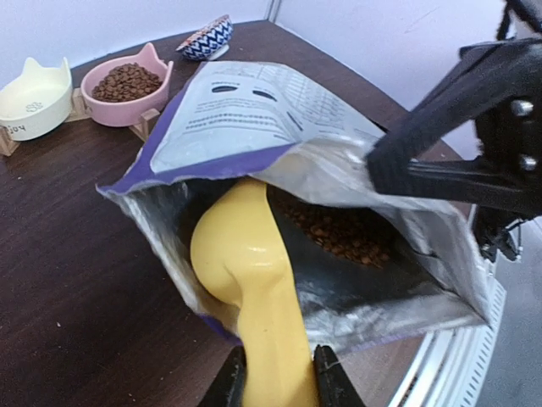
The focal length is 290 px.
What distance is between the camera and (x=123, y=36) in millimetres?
457

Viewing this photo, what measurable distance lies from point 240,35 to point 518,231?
78.2cm

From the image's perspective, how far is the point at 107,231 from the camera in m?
0.264

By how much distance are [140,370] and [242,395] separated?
195mm

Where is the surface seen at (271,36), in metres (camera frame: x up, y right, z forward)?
(0.441, -0.017, 0.626)

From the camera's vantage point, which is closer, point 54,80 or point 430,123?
point 430,123

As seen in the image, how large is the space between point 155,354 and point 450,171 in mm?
256

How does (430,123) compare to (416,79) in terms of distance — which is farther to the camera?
(416,79)

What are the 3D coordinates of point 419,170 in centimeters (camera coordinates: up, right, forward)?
(1.5, 5.1, 9.4)

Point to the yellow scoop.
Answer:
[241, 270]

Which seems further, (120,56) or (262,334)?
(120,56)

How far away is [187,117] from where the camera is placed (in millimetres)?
153

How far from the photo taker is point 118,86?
323mm

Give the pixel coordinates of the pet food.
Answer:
[338, 232]

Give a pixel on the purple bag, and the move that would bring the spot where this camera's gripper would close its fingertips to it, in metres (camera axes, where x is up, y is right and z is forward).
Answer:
(254, 119), offset (0.104, -0.014, 0.057)

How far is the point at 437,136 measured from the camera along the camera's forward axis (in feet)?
0.272

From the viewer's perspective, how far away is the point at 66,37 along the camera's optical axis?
360mm

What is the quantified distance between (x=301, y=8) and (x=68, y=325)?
87.3 cm

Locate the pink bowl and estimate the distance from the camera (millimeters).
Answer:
(127, 85), 329 millimeters

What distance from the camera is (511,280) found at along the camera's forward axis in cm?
39.0

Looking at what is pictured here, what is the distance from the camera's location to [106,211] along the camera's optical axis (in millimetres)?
275
